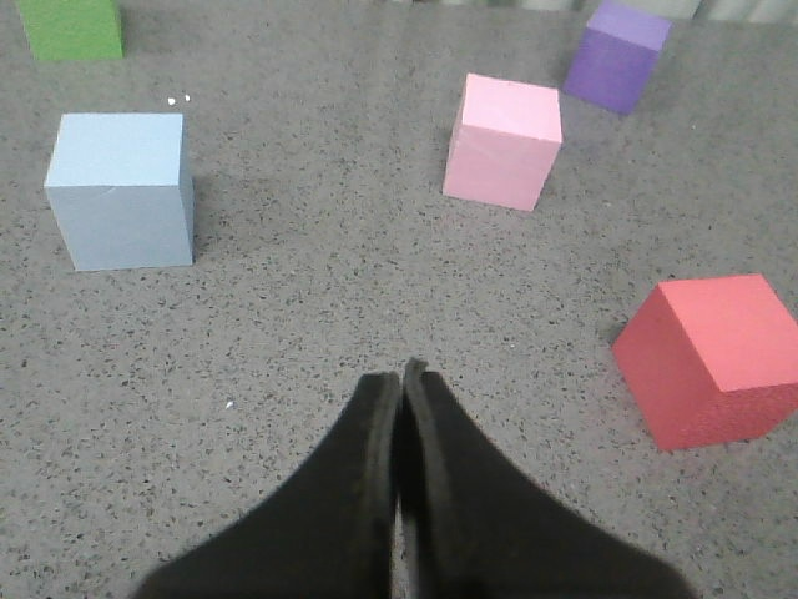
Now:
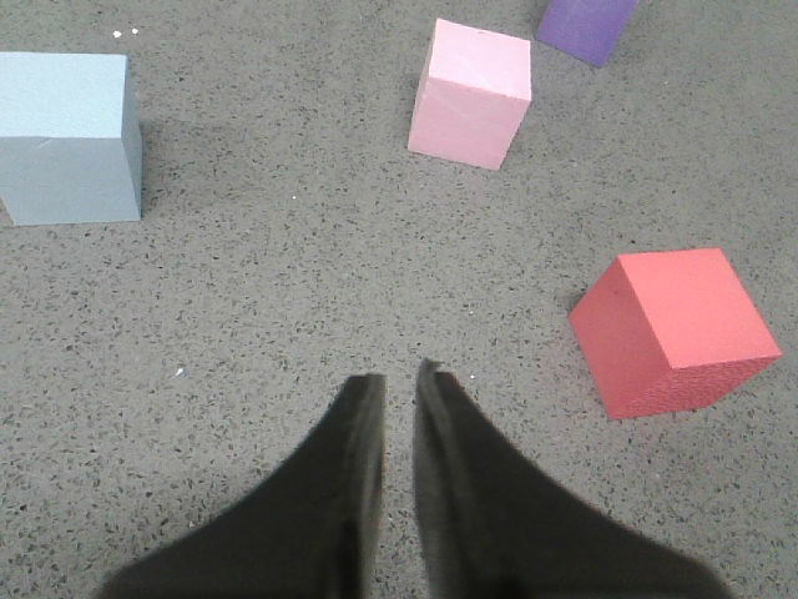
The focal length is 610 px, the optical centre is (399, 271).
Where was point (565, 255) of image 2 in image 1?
[604, 289]
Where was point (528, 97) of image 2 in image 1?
[558, 140]
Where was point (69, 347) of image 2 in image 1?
[125, 382]
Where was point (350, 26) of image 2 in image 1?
[385, 87]
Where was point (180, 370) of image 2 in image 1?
[229, 403]
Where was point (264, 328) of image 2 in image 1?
[310, 363]
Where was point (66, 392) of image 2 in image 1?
[122, 425]
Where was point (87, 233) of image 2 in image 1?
[143, 278]
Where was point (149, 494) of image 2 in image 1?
[200, 524]
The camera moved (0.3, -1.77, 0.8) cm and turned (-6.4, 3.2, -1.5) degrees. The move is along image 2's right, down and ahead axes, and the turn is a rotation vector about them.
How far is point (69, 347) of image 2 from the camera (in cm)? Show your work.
Match in image 1: (125, 382)
Lens distortion: small
With the camera's turn undone = (125, 382) rotated by (6.4, -3.2, 1.5) degrees = (85, 307)
Parallax in y = 307 − 347 = -40 px
Pixels from centre = 307 − 271 = 36 px
Depth = (focal length × move down − pixels from centre × move ahead) ÷ parallax = (610 × (-1.77) − 36 × 0.8) ÷ (-40) = (-1079.7 − 28.8) ÷ (-40) = -1108.5 ÷ (-40) = 27.7 cm
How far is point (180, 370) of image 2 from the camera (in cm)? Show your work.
Match in image 1: (229, 403)
Lens distortion: small
With the camera's turn undone = (229, 403) rotated by (6.4, -3.2, 1.5) degrees = (192, 330)
Parallax in y = 330 − 370 = -40 px
Pixels from centre = 330 − 271 = 59 px
Depth = (focal length × move down − pixels from centre × move ahead) ÷ parallax = (610 × (-1.77) − 59 × 0.8) ÷ (-40) = (-1079.7 − 47.2) ÷ (-40) = -1126.9 ÷ (-40) = 28.2 cm
